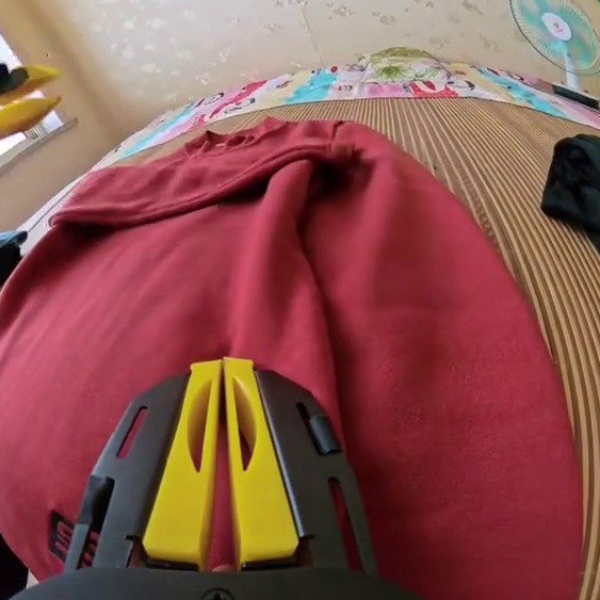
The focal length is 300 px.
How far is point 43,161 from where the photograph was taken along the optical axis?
131.8cm

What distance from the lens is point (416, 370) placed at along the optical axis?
0.478 ft

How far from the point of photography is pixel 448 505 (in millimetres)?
102

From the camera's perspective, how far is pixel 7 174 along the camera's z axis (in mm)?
1133

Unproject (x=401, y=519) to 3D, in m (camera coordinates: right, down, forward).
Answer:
(0.048, 0.085, 0.100)

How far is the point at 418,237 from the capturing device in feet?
0.711

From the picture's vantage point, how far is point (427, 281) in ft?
0.621

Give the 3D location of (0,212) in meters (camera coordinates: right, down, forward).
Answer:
(-1.614, -0.644, 1.117)

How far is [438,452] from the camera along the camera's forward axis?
118mm

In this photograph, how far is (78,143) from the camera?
1.500 m

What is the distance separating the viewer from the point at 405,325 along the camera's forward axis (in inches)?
6.46

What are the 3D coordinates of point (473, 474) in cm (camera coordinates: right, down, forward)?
(8.3, 6.9, 11.0)

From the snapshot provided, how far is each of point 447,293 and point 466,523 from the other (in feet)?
0.419
